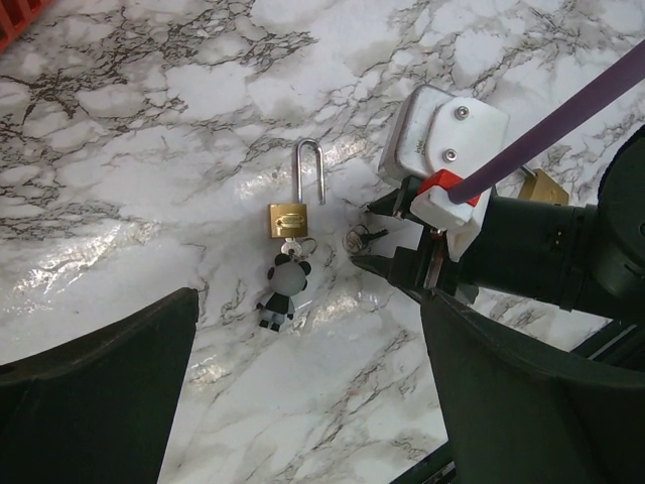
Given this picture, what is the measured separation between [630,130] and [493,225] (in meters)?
0.40

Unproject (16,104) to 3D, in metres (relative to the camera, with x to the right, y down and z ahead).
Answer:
(-0.196, -0.091, 0.248)

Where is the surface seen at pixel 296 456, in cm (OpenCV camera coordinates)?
(-2.3, 16.7, 31.3)

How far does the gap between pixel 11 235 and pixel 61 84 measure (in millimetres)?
104

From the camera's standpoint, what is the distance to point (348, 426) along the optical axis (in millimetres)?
330

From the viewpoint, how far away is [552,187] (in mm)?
401

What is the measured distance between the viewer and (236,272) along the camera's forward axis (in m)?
0.30

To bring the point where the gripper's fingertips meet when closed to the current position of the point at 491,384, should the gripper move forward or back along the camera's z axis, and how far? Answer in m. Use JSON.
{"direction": "back", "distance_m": 0.062}

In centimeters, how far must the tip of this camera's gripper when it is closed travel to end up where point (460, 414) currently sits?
6.6

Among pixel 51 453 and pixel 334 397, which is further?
pixel 334 397

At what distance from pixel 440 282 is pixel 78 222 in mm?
235

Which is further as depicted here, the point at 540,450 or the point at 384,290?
the point at 384,290

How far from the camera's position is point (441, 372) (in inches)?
4.87

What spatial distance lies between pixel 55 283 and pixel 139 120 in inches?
4.84

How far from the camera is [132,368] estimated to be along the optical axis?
9.9 centimetres

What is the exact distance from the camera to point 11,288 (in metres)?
0.25

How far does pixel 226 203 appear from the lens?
11.65 inches

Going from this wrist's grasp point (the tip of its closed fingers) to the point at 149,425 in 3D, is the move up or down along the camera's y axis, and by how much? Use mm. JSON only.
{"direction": "down", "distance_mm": 30}

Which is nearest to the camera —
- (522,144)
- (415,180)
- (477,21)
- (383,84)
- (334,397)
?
(522,144)

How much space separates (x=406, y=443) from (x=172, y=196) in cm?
28.8

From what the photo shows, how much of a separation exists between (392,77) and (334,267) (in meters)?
0.18

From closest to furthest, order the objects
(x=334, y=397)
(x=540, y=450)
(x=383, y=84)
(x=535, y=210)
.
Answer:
(x=540, y=450)
(x=535, y=210)
(x=334, y=397)
(x=383, y=84)

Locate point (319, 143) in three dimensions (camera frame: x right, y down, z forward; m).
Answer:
(-0.004, -0.085, 0.325)

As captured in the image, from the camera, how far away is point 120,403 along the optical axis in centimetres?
9.3

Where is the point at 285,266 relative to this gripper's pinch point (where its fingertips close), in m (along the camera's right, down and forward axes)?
(-0.023, -0.004, 0.144)

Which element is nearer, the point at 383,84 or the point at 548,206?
the point at 548,206

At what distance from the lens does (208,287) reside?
290 mm
